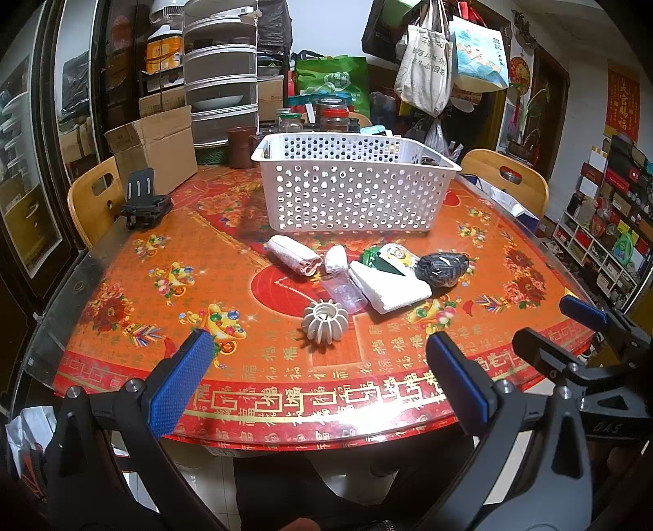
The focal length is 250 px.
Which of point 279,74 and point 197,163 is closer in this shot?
point 197,163

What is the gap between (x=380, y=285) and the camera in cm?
26.0

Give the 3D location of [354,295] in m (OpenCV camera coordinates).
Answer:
(0.036, 0.037, 0.258)

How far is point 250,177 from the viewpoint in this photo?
1.909 feet

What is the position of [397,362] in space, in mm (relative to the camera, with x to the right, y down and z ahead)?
(74, 99, 219)

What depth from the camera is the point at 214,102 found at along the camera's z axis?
0.599 m

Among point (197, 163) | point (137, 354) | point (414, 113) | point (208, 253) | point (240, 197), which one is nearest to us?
point (137, 354)

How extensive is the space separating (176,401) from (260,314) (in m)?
0.193

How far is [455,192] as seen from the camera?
0.569 meters

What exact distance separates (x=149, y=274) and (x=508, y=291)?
0.522m

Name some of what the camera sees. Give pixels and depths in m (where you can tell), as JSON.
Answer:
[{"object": "red table", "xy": [123, 262], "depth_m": 0.318}, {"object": "small white roll", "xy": [336, 259], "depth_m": 0.301}, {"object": "folded white towel", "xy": [390, 286], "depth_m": 0.261}, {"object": "rolled pink cloth", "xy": [294, 256], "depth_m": 0.300}, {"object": "clear purple bottle", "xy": [345, 291]}, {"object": "white basket", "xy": [351, 192], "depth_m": 0.325}]

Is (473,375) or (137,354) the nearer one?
(473,375)

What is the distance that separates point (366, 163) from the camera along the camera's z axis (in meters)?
0.295

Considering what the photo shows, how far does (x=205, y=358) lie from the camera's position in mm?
101

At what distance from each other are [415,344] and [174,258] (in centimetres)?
34.0

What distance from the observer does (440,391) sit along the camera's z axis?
0.192 meters

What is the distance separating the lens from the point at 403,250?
33.3 cm

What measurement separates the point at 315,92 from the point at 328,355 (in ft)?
3.942
